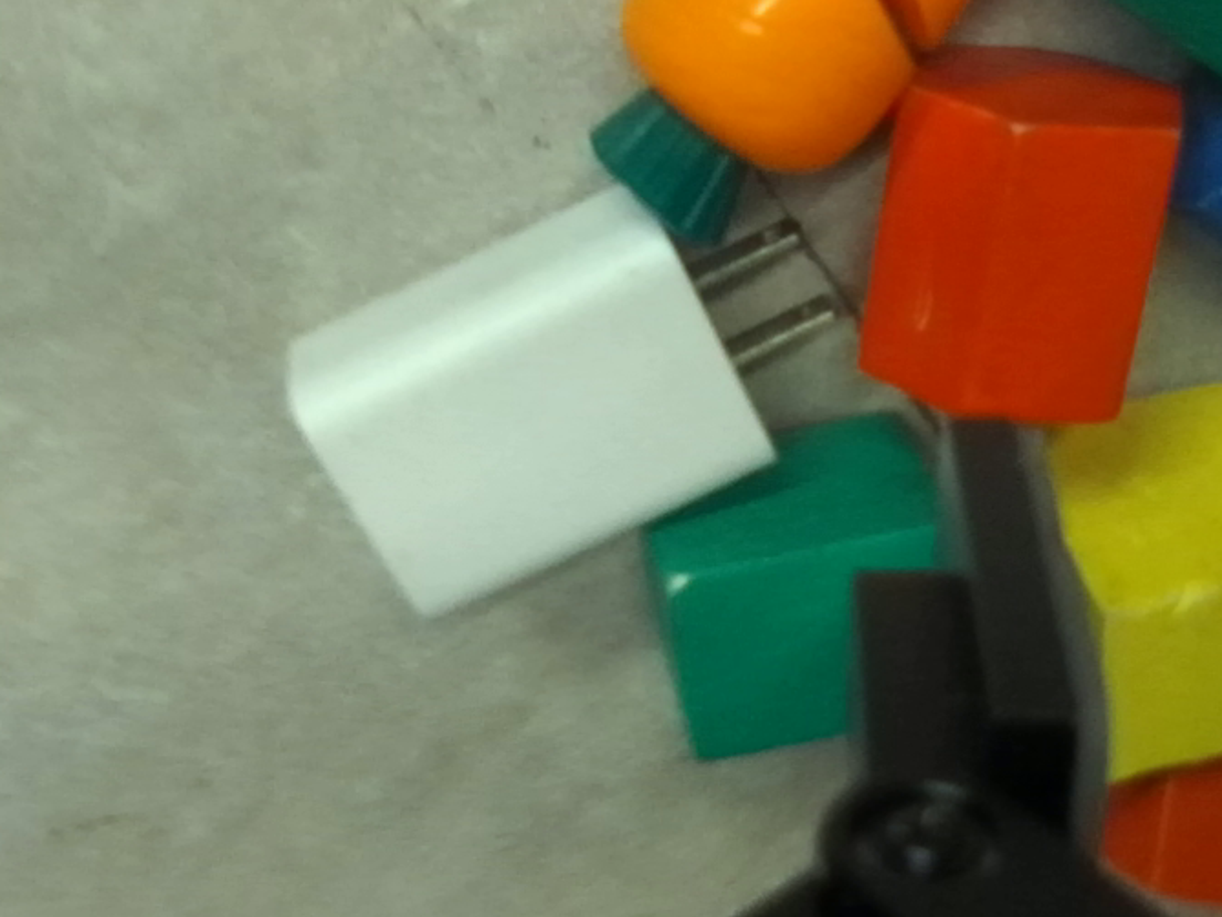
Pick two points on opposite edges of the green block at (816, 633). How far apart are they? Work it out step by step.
Real span ~ 4.0 cm
Endpoints: (776, 456), (840, 735)
Span in pixels = sqrt((840 - 776)**2 + (735 - 456)**2) = 286 px
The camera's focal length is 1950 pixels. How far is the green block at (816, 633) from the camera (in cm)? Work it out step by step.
Distance from the camera = focal length * real span / span in pixels = 1950 * 4.0 / 286 = 27.3 cm
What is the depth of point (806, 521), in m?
0.264
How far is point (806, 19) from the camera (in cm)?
22.4
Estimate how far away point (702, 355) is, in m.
0.251
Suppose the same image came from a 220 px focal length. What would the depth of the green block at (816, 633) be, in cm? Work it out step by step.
Distance from the camera = focal length * real span / span in pixels = 220 * 4.0 / 286 = 3.1 cm
